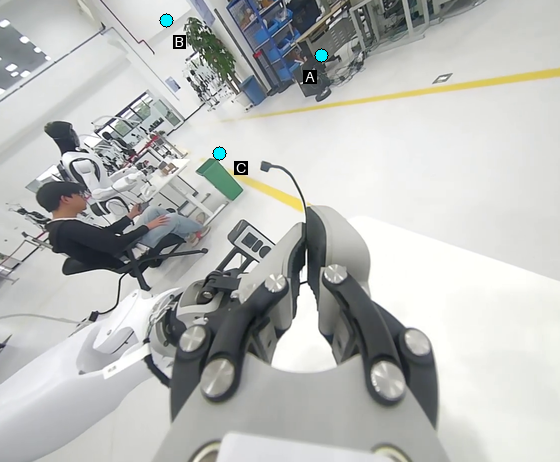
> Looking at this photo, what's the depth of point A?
3.32 m.
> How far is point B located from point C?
3.52 m.
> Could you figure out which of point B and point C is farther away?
Point B.
